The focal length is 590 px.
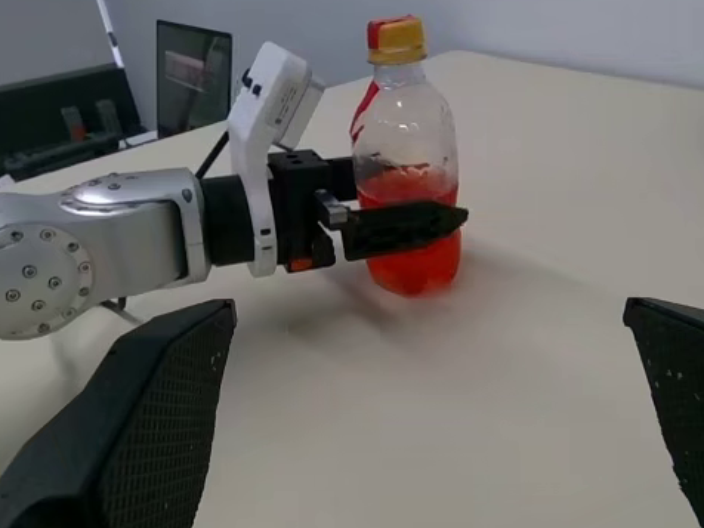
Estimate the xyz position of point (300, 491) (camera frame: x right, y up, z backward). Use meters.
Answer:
(-0.022, -0.099, -0.251)

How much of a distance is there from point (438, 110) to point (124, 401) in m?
0.269

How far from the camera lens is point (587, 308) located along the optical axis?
1.082 ft

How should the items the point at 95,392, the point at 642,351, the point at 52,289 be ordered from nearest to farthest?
1. the point at 95,392
2. the point at 642,351
3. the point at 52,289

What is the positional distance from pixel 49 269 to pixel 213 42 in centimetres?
69.5

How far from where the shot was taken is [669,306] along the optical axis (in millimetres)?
91

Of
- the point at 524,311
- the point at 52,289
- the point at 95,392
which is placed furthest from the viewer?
the point at 524,311

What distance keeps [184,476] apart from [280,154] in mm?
246

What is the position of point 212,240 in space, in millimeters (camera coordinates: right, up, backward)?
(-71, 12, -298)

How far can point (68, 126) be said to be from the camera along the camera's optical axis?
168.6cm

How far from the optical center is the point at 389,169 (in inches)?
12.12

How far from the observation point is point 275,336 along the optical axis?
34.5 cm

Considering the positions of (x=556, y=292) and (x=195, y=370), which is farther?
(x=556, y=292)

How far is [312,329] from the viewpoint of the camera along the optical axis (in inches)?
13.64

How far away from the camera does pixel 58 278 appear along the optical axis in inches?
10.12

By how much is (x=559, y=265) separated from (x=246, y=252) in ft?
0.654

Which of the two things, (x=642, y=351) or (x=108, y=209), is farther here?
(x=108, y=209)

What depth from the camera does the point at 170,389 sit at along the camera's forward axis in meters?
0.074

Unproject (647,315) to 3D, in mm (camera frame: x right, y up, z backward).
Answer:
(49, -9, -95)

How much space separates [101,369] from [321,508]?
7.61 inches

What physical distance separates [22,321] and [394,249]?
17.7 centimetres

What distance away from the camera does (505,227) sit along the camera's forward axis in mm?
415

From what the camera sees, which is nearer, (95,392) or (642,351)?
(95,392)
